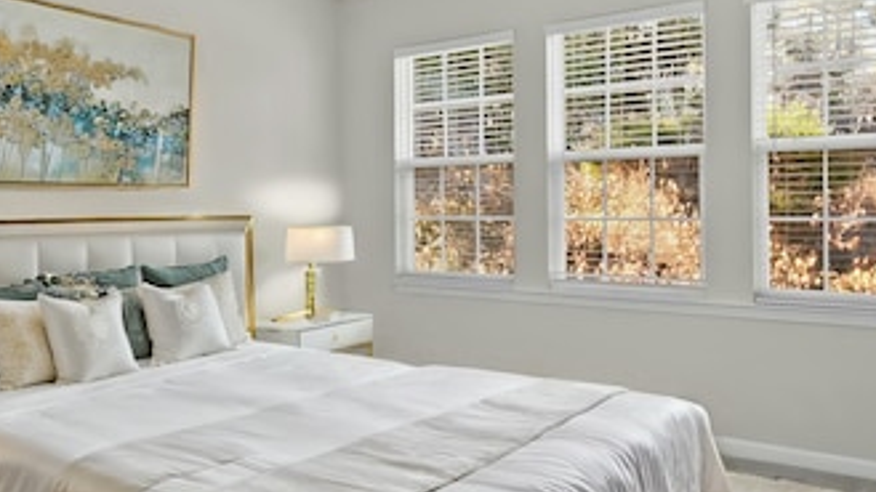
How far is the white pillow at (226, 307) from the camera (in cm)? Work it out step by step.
Edges: (217, 273), (247, 342)
Physical span ≈ 39.1 cm
Span in pixels = sqrt((247 - 217)^2 + (342 - 273)^2) = 75 px
Focal length ≈ 800 px
Distance from the camera = focal length * physical span / span in pixels = 800 * 39.1 / 75 = 417.1 cm
